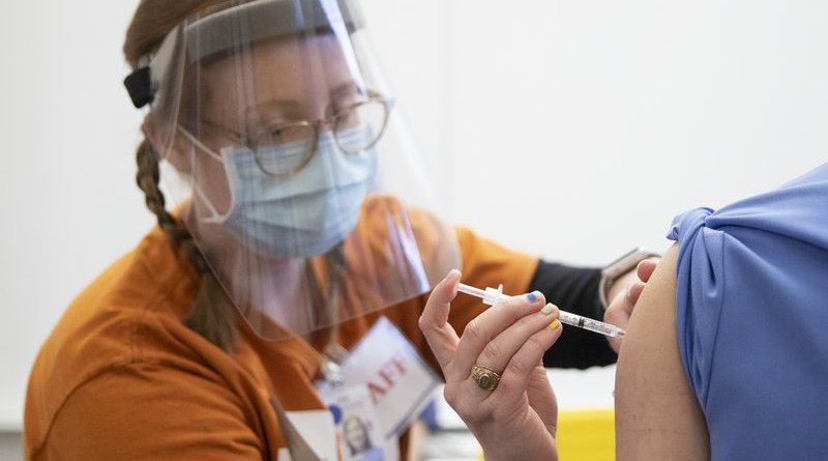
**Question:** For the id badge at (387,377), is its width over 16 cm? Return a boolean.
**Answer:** False

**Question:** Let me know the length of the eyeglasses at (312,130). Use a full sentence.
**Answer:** Based on the photo, the length of the eyeglasses at (312,130) is estimated at 13.0 cm.

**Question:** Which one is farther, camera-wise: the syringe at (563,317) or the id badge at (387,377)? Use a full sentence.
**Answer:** When the syringe at (563,317) and the id badge at (387,377) are compared by camera distance, the farther is the id badge.

